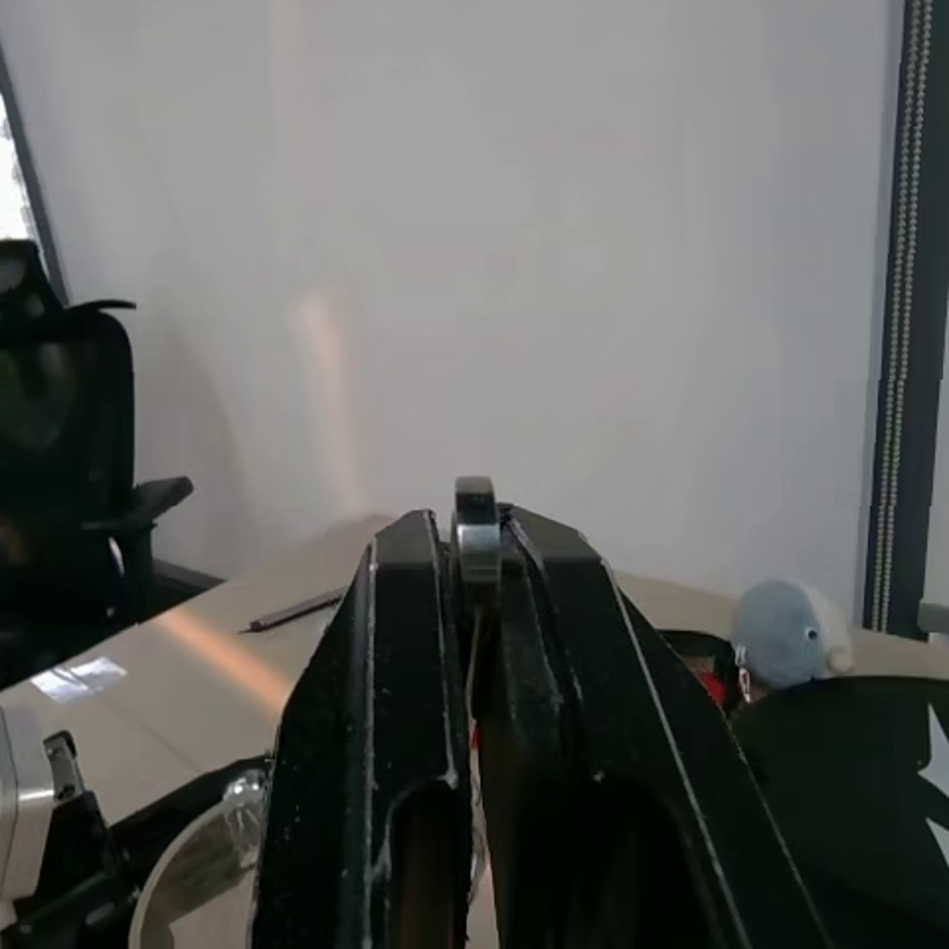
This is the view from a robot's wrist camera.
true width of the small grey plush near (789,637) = 2.7 inches
